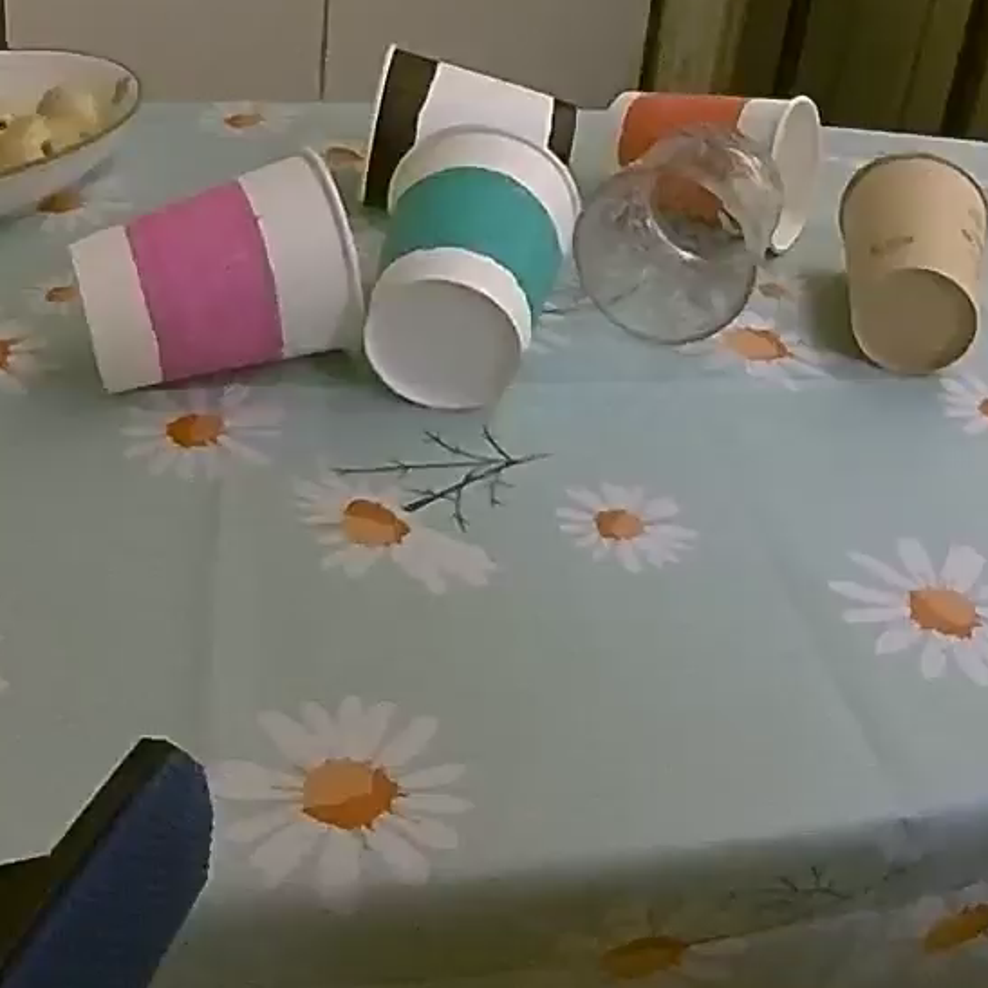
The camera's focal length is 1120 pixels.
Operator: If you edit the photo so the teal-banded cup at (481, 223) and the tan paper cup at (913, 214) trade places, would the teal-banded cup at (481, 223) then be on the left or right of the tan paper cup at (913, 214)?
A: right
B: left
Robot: A
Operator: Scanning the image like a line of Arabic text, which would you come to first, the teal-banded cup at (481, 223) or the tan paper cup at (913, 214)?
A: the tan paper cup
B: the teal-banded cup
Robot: A
